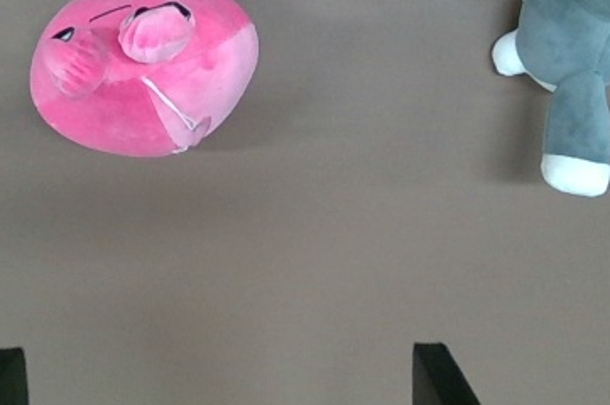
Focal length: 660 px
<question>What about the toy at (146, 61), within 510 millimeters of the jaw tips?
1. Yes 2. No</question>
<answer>1.</answer>
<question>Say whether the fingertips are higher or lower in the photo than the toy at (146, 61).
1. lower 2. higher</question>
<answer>1.</answer>
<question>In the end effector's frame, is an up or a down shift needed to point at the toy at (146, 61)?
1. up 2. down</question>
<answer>1.</answer>
